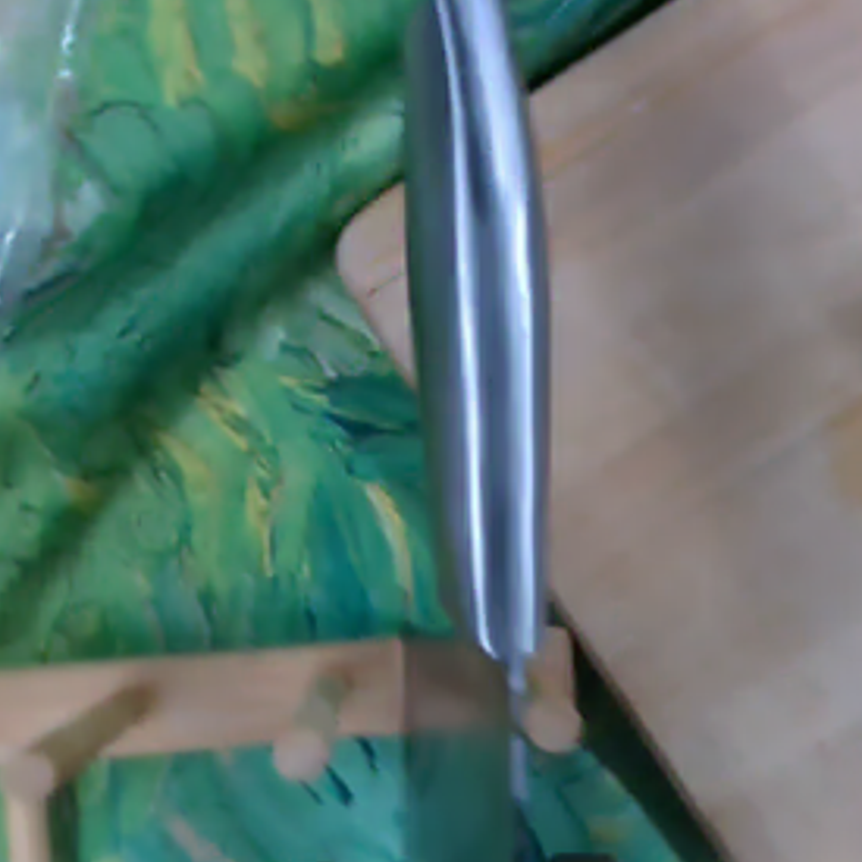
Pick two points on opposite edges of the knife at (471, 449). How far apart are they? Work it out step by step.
Real span ~ 2.1 cm
Edge pixels: (429, 450), (548, 449)
Span in the image = sqrt((548 - 429)**2 + (450 - 449)**2) = 119 px
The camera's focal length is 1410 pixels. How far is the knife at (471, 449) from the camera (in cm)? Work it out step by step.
Depth = focal length * real span / span in the image = 1410 * 2.1 / 119 = 24.9 cm
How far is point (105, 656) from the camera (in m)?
0.335
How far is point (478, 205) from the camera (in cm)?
24.2
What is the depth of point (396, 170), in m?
0.313
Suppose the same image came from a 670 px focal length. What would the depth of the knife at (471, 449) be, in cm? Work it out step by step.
Depth = focal length * real span / span in the image = 670 * 2.1 / 119 = 11.8 cm
